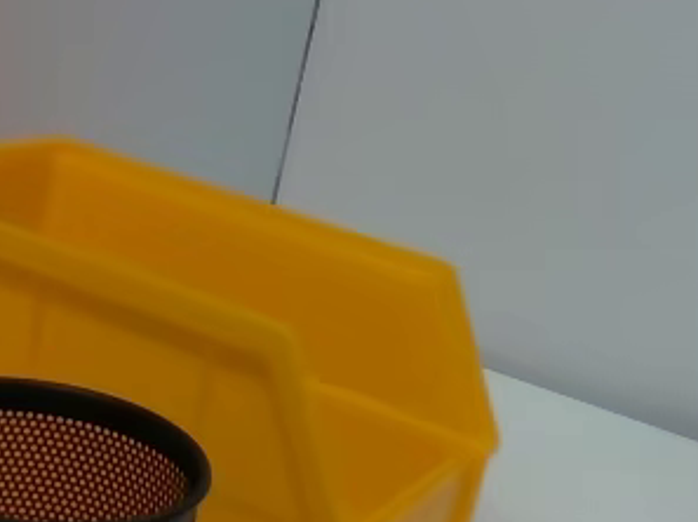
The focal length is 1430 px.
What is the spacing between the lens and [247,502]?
0.427 metres

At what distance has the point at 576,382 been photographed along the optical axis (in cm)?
82.8

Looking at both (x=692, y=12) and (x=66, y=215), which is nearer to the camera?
(x=66, y=215)

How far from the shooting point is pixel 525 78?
808mm

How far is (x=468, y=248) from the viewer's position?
2.747 feet

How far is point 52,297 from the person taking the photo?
17.42 inches

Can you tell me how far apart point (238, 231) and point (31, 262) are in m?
0.135

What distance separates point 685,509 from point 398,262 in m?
0.237

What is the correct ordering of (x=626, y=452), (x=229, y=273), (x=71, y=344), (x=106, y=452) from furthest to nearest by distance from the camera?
(x=626, y=452), (x=229, y=273), (x=71, y=344), (x=106, y=452)

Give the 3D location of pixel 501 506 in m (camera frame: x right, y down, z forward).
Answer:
(0.068, 0.110, 0.640)

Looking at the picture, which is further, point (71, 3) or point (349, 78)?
point (349, 78)

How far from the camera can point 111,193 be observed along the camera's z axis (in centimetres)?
58.6

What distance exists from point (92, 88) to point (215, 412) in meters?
0.273

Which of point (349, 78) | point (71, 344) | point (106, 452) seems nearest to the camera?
point (106, 452)

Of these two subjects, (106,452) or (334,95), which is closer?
(106,452)

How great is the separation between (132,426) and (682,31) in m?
0.498

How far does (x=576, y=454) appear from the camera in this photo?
727 millimetres

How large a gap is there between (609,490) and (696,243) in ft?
0.559

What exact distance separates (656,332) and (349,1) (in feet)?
0.859

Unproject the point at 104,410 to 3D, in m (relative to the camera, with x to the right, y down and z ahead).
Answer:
(-0.063, 0.038, 0.370)

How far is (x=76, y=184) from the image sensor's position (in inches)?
23.17

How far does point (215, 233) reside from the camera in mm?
570

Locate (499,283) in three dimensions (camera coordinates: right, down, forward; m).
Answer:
(0.088, 0.013, 0.835)
